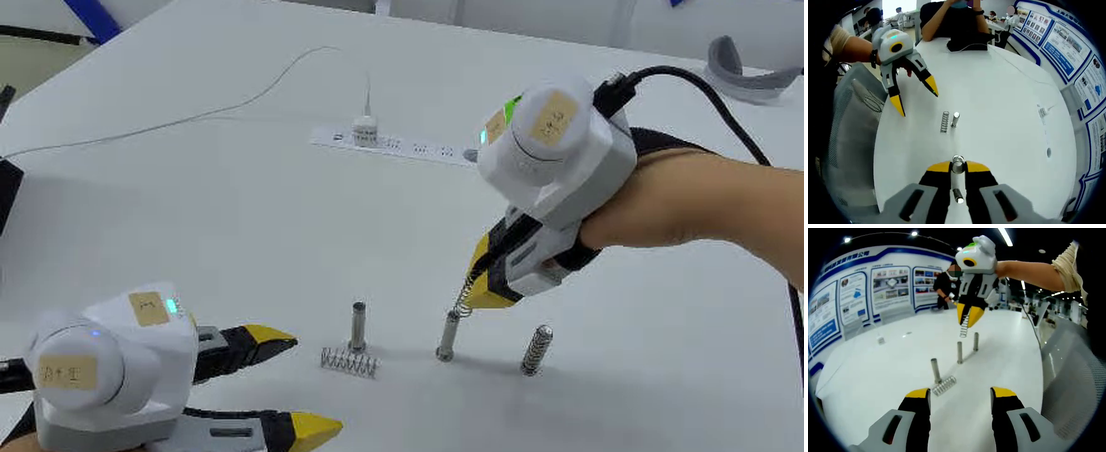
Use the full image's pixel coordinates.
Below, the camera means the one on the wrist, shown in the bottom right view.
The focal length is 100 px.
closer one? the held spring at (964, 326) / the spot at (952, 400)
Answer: The spot at (952, 400), by the look of it.
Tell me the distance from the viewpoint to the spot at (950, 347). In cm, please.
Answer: It's 34 cm away.
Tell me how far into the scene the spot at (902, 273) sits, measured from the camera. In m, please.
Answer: Approximately 1.50 m.
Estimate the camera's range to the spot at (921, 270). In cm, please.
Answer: Somewhere near 182 cm.
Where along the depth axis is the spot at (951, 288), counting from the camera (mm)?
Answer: The depth is 1357 mm.
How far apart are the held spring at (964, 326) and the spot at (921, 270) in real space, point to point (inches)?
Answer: The distance is about 100 in.
